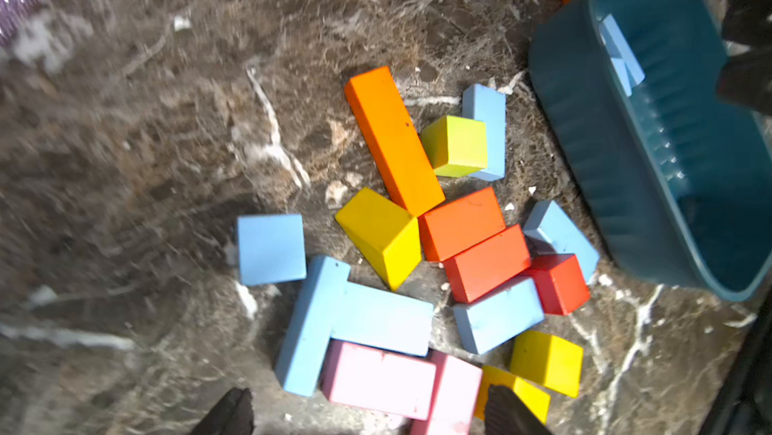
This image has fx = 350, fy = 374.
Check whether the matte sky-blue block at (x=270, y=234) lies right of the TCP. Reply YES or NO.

NO

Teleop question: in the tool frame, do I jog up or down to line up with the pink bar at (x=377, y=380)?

down

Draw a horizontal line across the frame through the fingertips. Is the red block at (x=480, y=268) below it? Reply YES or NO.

NO

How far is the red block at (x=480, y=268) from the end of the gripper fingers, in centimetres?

14.8 centimetres

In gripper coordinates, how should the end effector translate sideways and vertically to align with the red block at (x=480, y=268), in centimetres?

7.5 centimetres to the right, 4.7 centimetres down

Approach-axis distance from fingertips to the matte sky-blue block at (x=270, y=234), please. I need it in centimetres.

7.7 centimetres

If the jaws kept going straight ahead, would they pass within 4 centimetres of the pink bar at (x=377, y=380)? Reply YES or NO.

NO

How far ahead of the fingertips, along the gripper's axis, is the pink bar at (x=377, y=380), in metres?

0.064 metres

